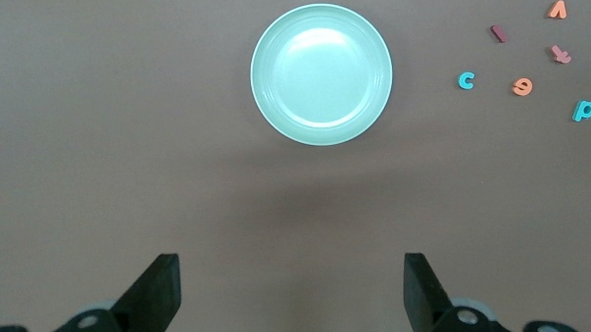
In the approach direction, what's the distance between the fingertips and the green plate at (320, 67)? [centimetres] Reply in plain English.
In the pointing direction, the distance still to close between the jaws and the green plate is 39.4 cm.
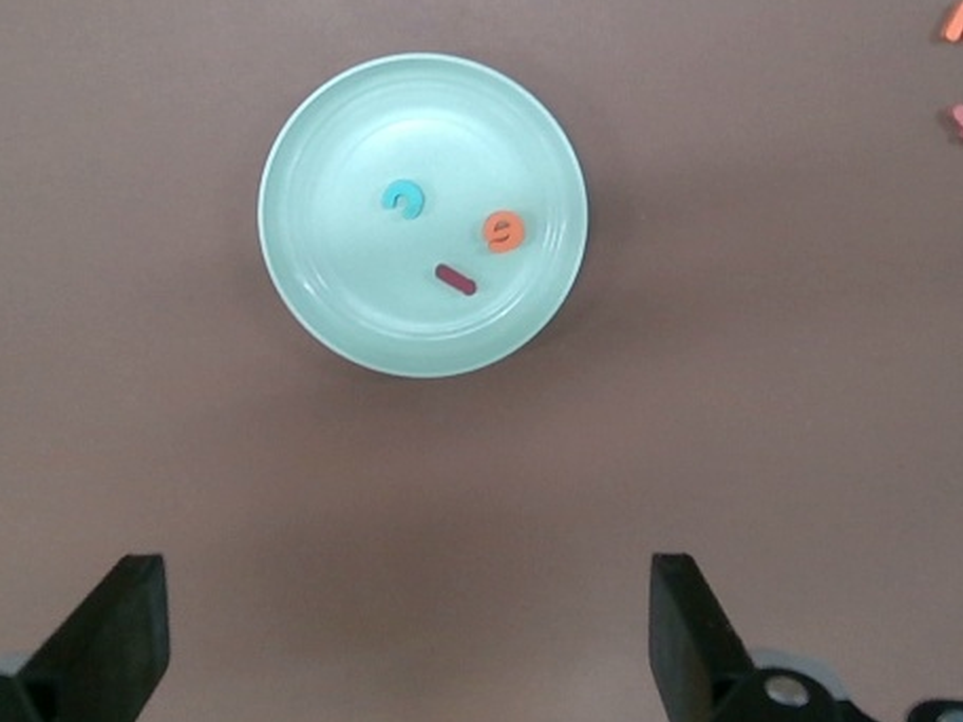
In the approach direction, what's the distance between the fingertips and the green plate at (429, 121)? [centimetres] Reply in plain English.
In the pointing direction, the distance still to close between the jaws and the green plate is 34.6 cm.
